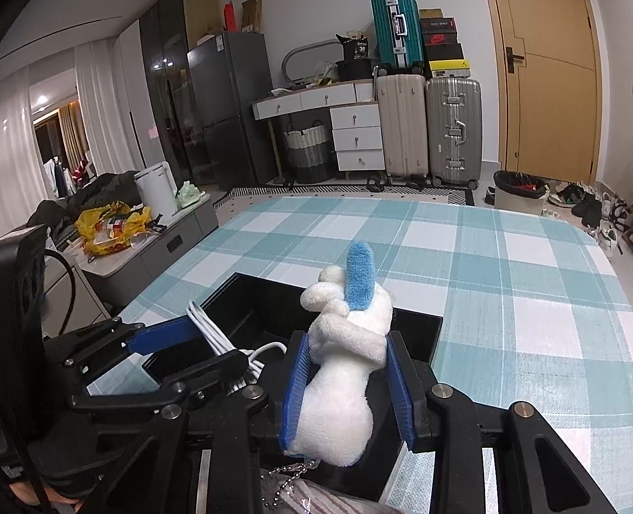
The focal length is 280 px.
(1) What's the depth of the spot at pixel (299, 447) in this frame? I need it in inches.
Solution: 3.5 inches
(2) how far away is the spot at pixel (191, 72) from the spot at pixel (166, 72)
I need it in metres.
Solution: 0.518 metres
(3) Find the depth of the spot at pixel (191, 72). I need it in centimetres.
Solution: 187.9 centimetres
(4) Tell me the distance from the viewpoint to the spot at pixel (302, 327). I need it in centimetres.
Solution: 22.9 centimetres
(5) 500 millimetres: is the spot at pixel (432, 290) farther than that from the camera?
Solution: no
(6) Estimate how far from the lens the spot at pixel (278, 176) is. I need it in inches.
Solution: 93.5 inches
